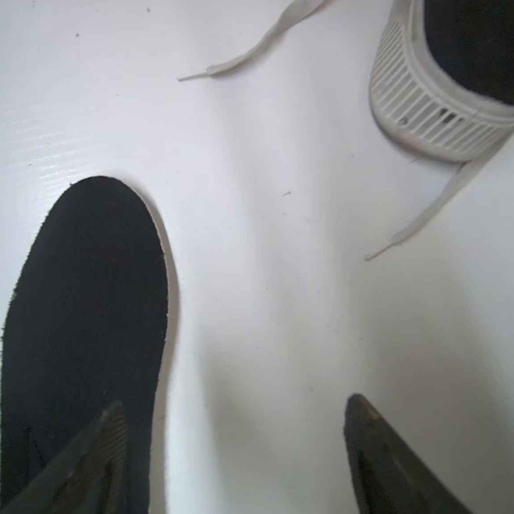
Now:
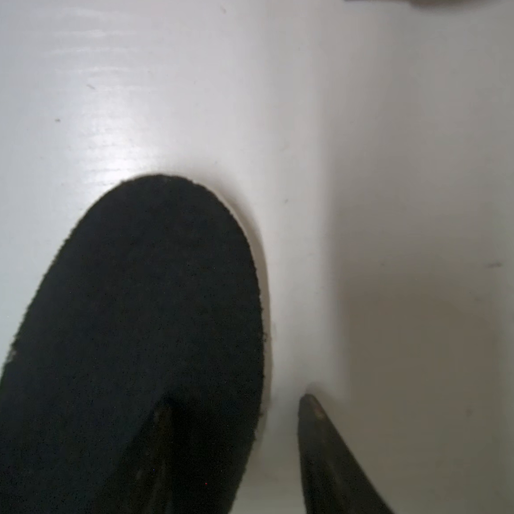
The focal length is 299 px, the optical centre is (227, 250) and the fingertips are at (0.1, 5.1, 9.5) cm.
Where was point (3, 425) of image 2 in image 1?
[10, 343]
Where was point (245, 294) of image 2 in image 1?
[154, 253]
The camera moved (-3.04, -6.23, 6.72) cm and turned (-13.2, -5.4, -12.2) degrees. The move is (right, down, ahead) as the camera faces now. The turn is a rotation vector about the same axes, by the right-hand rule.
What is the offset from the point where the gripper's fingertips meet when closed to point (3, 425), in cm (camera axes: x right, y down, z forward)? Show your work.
In image 1: (10, 343)
Lens distortion: small
With the camera's turn undone = (10, 343) rotated by (13.2, 5.4, 12.2) degrees = (49, 228)
Parallax in y = 228 - 425 = -197 px
Pixels from centre = 228 - 250 = -22 px
Depth = (focal length × move down - pixels from centre × move ahead) / parallax = (299 × (-6.23) - (-22) × 6.72) / (-197) = (-1862.77 - (-147.84)) / (-197) = -1714.93 / (-197) = 8.7 cm
Right of the camera ≈ -6.5 cm
Down from the camera ≈ 4.8 cm
Offset = (right, down, depth) - fingertips = (-6.5, 4.8, 8.7) - (0.1, 5.1, 9.5) = (-6.6, -0.3, -0.8) cm
Between the fingers? no
